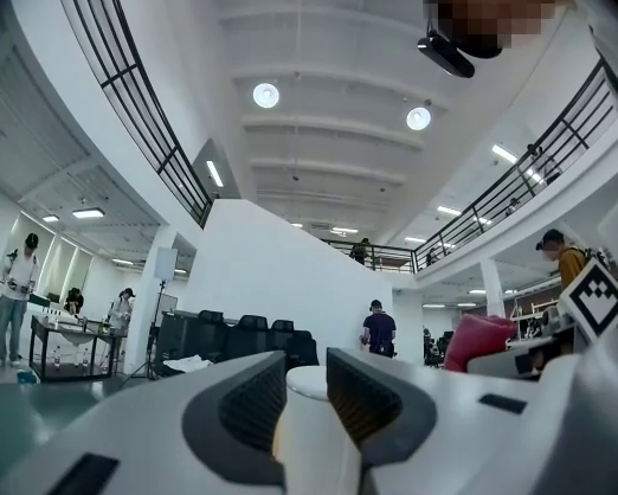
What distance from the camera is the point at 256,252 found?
349.9 cm

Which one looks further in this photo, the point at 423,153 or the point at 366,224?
the point at 366,224

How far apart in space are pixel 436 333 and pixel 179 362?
904.5 centimetres

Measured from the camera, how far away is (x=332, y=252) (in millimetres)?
3707

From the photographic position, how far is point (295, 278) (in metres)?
3.370

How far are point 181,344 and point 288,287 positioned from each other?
200.4 centimetres

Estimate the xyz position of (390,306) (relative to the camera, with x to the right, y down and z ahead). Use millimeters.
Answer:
(1688, 1192, 3393)

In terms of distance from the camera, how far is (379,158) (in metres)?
5.620

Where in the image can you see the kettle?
(313, 432)

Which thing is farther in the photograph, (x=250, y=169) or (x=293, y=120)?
(x=250, y=169)

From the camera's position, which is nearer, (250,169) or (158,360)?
(158,360)

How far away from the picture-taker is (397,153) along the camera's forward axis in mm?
5346

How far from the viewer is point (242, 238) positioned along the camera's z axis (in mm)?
3597

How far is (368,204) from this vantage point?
7473mm

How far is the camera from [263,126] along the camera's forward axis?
4913 mm

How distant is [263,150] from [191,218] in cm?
383.7

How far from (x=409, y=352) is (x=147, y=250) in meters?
9.224

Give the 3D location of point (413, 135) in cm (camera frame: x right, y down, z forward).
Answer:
(323.0, -351.5, 466.9)
